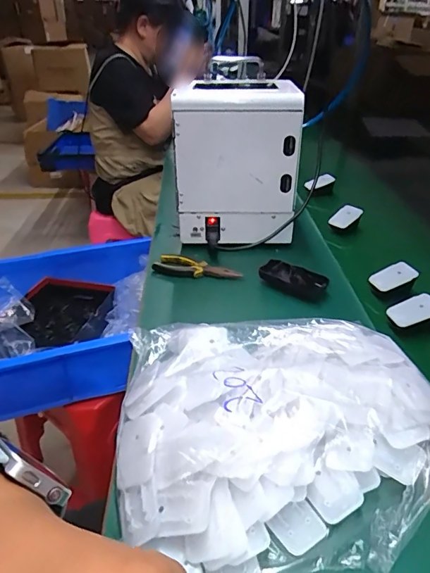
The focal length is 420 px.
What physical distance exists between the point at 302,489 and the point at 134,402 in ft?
0.629

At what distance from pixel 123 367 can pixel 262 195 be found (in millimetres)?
424

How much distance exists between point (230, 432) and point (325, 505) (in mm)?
109

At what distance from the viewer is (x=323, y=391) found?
0.439 meters

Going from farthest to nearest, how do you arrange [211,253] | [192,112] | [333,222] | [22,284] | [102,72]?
[102,72] > [22,284] > [333,222] > [211,253] > [192,112]

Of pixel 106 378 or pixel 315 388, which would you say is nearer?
pixel 315 388

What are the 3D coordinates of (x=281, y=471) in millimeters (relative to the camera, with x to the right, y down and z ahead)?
(59, 165, 377)

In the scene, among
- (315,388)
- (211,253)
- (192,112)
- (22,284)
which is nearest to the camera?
(315,388)

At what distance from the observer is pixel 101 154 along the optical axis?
4.854ft

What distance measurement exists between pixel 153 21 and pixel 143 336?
126.8cm

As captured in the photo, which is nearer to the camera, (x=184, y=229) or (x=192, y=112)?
(x=192, y=112)

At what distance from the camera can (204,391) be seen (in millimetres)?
447

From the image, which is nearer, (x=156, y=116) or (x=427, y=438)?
(x=427, y=438)

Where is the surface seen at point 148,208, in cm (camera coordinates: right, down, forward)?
(-23.1, -27.3, 147.4)

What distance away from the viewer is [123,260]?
110.3 cm

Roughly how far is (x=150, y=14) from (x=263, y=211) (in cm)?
98.8

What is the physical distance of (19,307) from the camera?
0.938 meters

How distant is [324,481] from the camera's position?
0.408m

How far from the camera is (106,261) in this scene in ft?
3.619

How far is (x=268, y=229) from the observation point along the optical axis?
0.799 meters

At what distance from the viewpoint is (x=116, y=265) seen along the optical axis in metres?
1.101

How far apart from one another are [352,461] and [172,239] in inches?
22.68

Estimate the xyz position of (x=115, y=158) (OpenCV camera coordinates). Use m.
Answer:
(-0.345, -0.445, 1.470)
